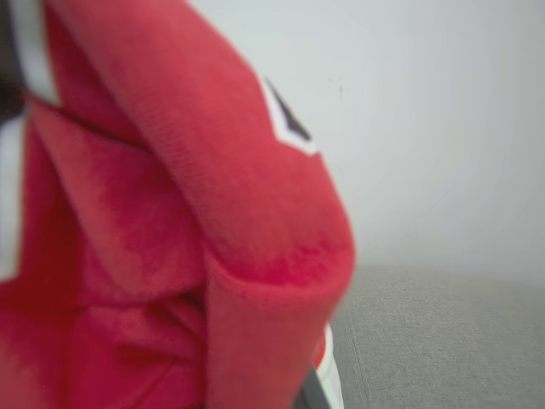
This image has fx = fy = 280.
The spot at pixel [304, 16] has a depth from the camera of 545 mm.
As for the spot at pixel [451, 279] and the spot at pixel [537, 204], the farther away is the spot at pixel [537, 204].
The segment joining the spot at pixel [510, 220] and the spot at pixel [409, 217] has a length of 215 mm.
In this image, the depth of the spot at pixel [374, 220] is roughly 682 mm.
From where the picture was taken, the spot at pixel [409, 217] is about 674 mm away.
